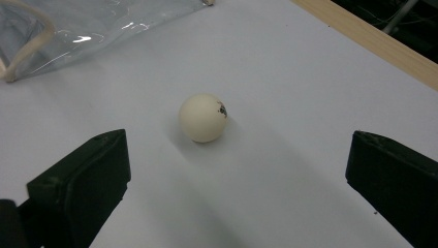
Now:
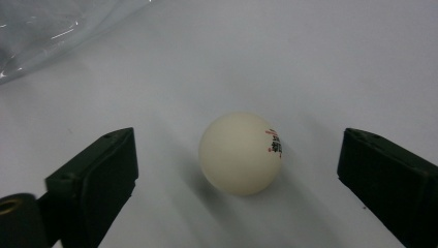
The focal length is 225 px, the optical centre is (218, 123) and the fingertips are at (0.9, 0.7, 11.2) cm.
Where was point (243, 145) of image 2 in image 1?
[204, 108]
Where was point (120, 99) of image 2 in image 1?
[126, 88]
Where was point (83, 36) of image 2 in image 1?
[101, 47]
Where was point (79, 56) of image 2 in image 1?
[96, 60]
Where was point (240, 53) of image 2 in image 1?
[207, 64]
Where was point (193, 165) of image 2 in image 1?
[175, 126]
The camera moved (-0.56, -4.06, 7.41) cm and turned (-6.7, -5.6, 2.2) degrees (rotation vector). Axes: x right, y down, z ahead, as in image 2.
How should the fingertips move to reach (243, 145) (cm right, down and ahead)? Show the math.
Match in image 1: (204, 108)
Lens distortion: small
Corrected for the turn = (204, 108) rotated by (6.7, 5.6, -2.2) degrees = (225, 81)
Disparity in y = 81 − 145 = -64 px
Pixels from centre = 81 − 123 = -42 px
Depth = (focal length × move down − pixels from centre × move ahead) ÷ disparity = (225 × (-4.06) − (-42) × 7.41) ÷ (-64) = (-913.5 − (-311.22)) ÷ (-64) = -602.28 ÷ (-64) = 9.4 cm
Right of the camera = (x − centre x) × depth ÷ focal length = (243 − 218) × 9.4 ÷ 225 = 1.0 cm
Down from the camera = (y − centre y) × depth ÷ focal length = (145 − 123) × 9.4 ÷ 225 = 0.9 cm
Offset = (right, down, depth) − fingertips = (1.0, 0.9, 9.4) − (0.9, 0.7, 11.2) = (0.1, 0.2, -1.8) cm
If I closed now, would that point be between the fingertips? yes
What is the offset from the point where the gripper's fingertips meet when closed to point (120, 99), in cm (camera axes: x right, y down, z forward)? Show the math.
Match in image 1: (126, 88)
Lens distortion: small
Corrected for the turn = (126, 88) rotated by (6.7, 5.6, -2.2) degrees = (147, 65)
Disparity in y = 65 − 99 = -34 px
Pixels from centre = 65 − 123 = -58 px
Depth = (focal length × move down − pixels from centre × move ahead) ÷ disparity = (225 × (-4.06) − (-58) × 7.41) ÷ (-34) = (-913.5 − (-429.78)) ÷ (-34) = -483.72 ÷ (-34) = 14.2 cm
Right of the camera = (x − centre x) × depth ÷ focal length = (120 − 218) × 14.2 ÷ 225 = -6.2 cm
Down from the camera = (y − centre y) × depth ÷ focal length = (99 − 123) × 14.2 ÷ 225 = -1.5 cm
Offset = (right, down, depth) − fingertips = (-6.2, -1.5, 14.2) − (0.9, 0.7, 11.2) = (-7.1, -2.2, 3.0) cm
If I closed now, would that point be between the fingertips? no
